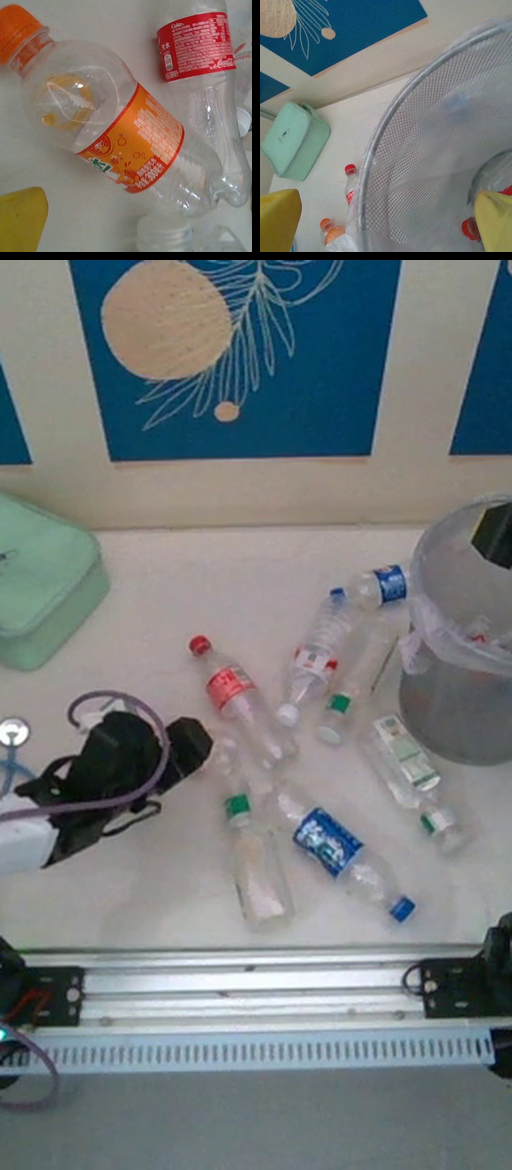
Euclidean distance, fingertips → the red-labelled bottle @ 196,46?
approximately 12.2cm
